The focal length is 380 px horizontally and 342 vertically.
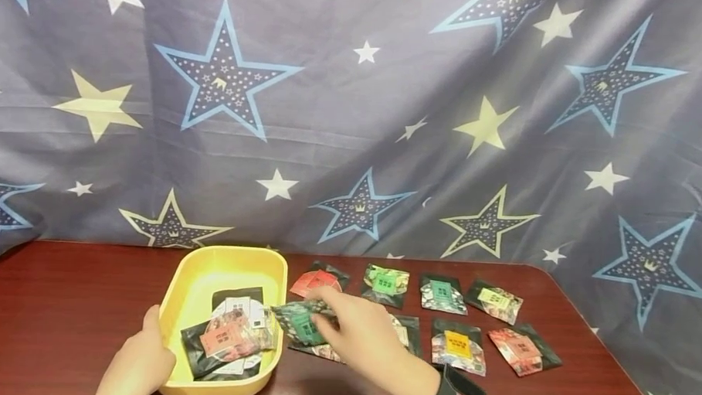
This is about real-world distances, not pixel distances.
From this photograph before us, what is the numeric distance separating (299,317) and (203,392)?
0.489 feet

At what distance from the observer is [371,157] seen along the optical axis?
1.939ft

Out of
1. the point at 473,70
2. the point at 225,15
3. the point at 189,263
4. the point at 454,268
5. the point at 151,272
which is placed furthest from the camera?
the point at 454,268

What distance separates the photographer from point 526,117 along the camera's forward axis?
545 millimetres

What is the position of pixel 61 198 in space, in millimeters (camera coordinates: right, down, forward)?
(-489, 1, 627)

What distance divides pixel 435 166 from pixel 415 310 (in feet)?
0.90

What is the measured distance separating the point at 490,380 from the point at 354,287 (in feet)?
0.82

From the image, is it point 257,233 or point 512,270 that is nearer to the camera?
point 257,233

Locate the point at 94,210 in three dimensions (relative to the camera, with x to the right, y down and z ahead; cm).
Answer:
(-43.9, 2.4, 63.9)

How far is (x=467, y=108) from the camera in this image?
23.44 inches

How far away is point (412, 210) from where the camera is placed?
708 millimetres

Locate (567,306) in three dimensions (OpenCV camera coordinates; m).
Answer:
(0.395, 0.220, 0.717)

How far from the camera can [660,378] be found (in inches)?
21.70

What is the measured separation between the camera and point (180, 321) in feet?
1.80

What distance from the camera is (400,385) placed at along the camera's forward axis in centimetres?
37.4

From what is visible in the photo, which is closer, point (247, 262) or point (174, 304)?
point (174, 304)

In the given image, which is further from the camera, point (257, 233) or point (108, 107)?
point (257, 233)

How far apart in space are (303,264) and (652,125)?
0.62 m

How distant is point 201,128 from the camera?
0.52m

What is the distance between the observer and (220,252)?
0.59m

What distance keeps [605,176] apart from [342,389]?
563 millimetres

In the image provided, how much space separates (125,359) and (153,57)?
40.6cm

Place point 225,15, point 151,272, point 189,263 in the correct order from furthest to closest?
point 151,272
point 189,263
point 225,15
